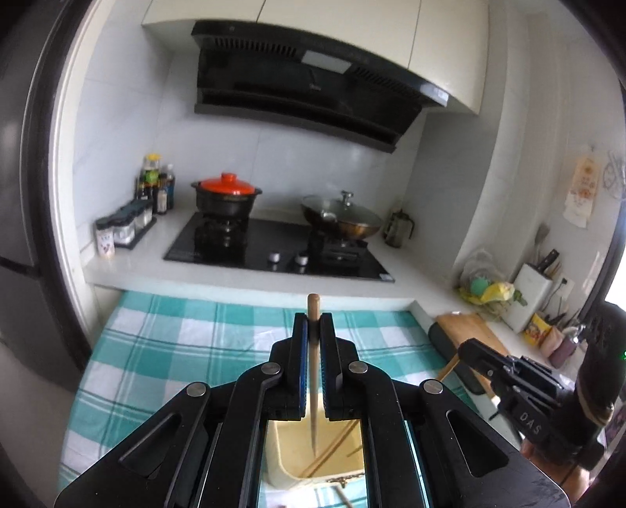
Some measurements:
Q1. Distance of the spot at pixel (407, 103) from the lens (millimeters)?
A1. 776 millimeters.

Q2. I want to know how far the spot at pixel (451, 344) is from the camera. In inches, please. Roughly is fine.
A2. 22 inches.

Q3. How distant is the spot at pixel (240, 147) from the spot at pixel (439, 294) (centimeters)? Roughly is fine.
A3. 101 centimeters.

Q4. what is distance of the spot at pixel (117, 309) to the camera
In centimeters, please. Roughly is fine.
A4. 45 centimeters.

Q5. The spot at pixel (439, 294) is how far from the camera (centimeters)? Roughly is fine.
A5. 81 centimeters.

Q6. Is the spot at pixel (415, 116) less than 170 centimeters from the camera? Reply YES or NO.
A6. YES.

